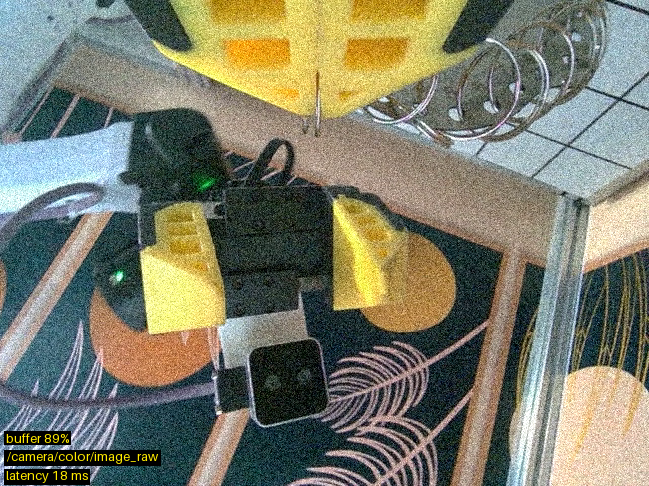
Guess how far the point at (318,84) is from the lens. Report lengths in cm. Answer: 7.5 cm
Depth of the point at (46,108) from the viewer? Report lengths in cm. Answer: 74.4 cm
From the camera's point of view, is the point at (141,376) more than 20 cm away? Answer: yes
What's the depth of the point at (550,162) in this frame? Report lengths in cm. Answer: 62.3 cm
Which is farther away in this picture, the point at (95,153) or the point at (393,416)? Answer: the point at (393,416)
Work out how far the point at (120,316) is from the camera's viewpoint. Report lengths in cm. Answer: 26.2 cm
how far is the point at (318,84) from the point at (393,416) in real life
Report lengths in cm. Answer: 61.2 cm
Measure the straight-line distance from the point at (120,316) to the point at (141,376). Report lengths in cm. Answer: 39.5 cm
